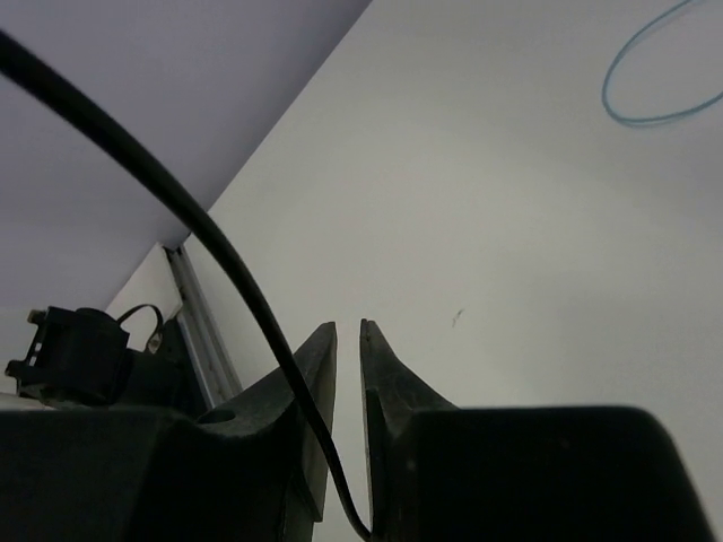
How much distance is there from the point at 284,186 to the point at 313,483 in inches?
18.38

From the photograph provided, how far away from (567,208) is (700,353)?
0.12 meters

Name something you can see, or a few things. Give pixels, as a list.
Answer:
- thin dark cable (215, 243)

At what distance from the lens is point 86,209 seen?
624 millimetres

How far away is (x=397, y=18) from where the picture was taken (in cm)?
53.5

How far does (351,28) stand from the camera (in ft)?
1.98

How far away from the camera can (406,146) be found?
1.377ft

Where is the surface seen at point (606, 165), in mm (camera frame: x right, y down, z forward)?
(156, -70, 285)

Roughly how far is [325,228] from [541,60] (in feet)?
0.78

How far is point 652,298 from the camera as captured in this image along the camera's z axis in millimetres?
235

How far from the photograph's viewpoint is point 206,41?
23.12 inches

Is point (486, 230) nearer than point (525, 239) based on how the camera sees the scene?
No

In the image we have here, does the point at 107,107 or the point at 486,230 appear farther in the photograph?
the point at 107,107

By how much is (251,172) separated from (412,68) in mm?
255

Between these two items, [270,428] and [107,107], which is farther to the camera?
[107,107]

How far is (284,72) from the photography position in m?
0.65

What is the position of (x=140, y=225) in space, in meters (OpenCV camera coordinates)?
(-0.336, -0.073, 0.669)

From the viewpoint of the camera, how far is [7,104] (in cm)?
52.8
